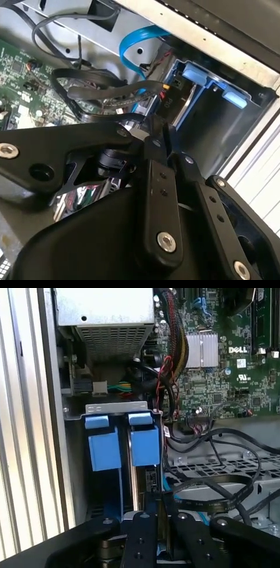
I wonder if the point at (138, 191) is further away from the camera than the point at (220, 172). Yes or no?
No
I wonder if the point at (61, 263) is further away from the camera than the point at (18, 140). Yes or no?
No
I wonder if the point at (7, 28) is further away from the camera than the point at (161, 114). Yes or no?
Yes
